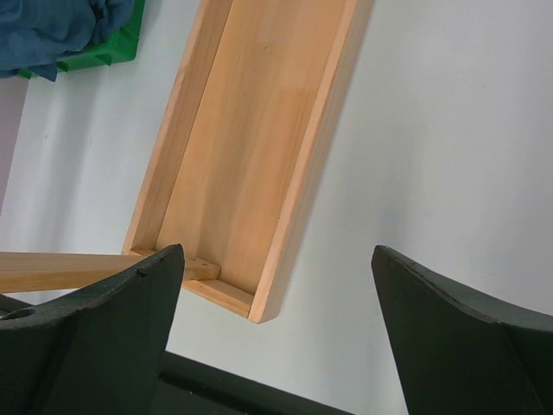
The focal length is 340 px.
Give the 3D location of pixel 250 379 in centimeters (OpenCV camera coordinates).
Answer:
(-3.9, 22.1, 43.6)

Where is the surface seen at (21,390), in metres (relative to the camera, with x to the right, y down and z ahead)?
(-0.047, 0.032, 0.060)

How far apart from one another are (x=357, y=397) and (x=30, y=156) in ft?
2.516

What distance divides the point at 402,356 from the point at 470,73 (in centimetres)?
37.0

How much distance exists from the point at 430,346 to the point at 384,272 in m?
0.043

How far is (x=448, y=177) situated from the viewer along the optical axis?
1.205 ft

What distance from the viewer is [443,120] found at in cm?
37.7

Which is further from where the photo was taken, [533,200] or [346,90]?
[346,90]

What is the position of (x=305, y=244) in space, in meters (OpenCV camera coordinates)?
(0.031, 0.043, 0.426)

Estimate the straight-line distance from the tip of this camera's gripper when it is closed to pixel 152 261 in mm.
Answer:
54

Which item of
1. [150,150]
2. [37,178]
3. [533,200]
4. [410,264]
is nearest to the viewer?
[410,264]

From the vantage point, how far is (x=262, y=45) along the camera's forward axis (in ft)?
1.609

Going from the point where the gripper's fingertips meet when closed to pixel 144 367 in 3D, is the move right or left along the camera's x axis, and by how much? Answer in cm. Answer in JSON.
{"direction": "left", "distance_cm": 4.2}

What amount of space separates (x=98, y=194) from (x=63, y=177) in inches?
4.38

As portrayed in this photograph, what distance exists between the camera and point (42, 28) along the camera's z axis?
55.3 centimetres

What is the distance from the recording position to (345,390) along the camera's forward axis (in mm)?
382

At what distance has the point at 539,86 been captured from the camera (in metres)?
0.343

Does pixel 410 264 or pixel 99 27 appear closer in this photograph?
pixel 410 264

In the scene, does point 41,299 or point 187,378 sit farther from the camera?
point 41,299

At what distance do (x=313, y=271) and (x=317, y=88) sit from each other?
237mm

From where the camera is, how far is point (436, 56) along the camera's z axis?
0.389 m

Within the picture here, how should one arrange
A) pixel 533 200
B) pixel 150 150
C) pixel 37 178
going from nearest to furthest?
pixel 533 200 → pixel 150 150 → pixel 37 178

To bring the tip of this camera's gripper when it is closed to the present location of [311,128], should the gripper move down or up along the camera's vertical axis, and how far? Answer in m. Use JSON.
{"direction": "up", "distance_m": 0.110}

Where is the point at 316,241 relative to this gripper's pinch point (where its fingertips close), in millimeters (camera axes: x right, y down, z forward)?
(46, 23, 270)

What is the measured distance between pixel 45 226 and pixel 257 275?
480mm

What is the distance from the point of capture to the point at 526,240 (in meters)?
0.330

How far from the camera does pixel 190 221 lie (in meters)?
0.497
